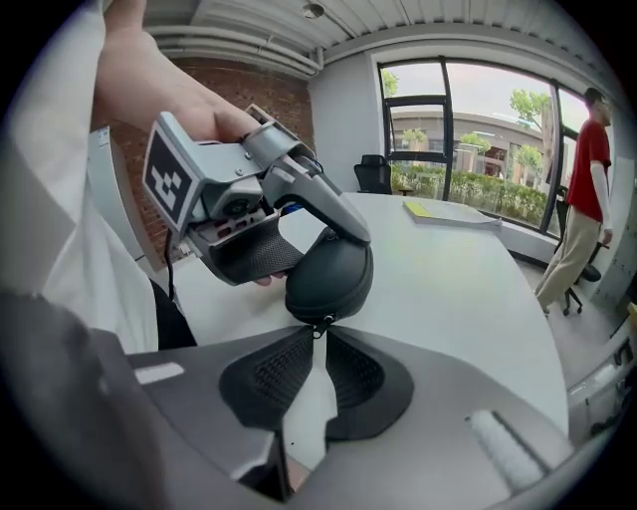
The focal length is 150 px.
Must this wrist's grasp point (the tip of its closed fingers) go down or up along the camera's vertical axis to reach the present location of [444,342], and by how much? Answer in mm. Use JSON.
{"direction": "down", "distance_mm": 31}

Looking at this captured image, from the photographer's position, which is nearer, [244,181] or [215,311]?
[244,181]

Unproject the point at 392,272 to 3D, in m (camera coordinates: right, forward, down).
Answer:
(0.104, 0.203, 0.028)

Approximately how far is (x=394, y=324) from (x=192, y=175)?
0.666 feet

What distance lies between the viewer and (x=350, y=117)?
66.16 inches

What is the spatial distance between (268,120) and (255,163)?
6.1 centimetres

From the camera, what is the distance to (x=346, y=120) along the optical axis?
5.677 feet

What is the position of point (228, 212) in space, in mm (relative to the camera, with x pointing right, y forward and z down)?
(-71, 104, -31)

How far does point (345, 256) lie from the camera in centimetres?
12.9

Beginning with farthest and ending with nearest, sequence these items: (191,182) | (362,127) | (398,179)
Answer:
(398,179) → (362,127) → (191,182)

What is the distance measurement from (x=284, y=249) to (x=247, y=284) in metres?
0.107

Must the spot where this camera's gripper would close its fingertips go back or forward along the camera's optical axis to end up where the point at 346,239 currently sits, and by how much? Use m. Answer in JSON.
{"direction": "forward", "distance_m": 0.031}

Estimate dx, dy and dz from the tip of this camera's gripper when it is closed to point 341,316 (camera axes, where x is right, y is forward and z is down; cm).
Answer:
(2.5, 1.1, -0.1)

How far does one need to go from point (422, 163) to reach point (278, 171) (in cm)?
244.3

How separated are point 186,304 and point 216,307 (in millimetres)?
65

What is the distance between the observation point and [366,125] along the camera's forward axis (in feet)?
5.364

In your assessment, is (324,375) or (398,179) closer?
(324,375)

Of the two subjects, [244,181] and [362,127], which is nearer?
[244,181]

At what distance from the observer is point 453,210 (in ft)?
1.174

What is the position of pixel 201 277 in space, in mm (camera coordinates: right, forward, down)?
(-224, 239, 46)

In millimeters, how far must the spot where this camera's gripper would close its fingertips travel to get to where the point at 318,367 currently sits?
45

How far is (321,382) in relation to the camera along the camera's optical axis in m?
0.098

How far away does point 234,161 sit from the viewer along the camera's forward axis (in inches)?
3.73

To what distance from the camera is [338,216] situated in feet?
0.432

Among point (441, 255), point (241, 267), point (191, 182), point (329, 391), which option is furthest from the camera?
point (441, 255)

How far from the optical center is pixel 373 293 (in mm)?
175

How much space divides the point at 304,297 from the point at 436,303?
0.152 meters
